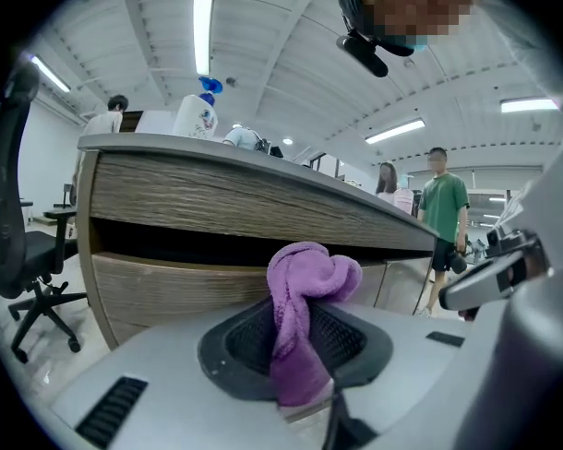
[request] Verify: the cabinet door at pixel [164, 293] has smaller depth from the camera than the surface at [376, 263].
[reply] yes
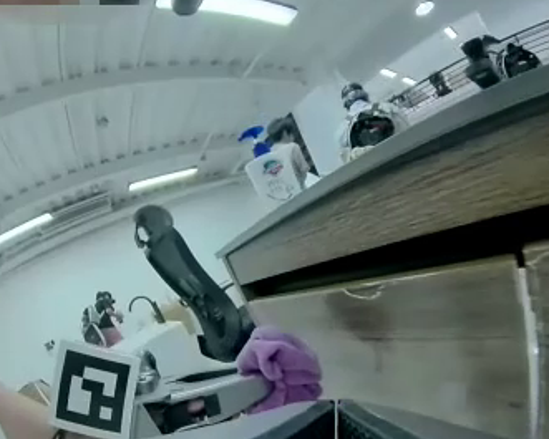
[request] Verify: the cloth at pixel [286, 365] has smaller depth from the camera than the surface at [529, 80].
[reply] no
